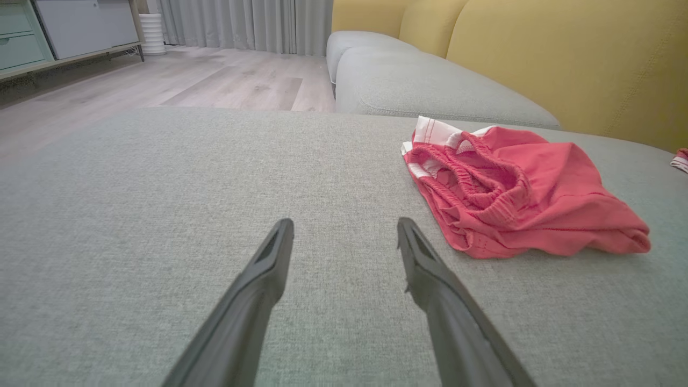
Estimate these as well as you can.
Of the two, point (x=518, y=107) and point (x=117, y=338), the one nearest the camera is point (x=117, y=338).
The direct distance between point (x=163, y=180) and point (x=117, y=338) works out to 5 in.
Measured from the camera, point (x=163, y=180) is 9 in away.
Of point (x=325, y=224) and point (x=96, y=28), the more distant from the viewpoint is point (x=96, y=28).
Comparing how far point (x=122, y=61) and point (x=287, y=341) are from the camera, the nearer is point (x=287, y=341).
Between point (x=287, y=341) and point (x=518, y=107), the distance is 30 in.
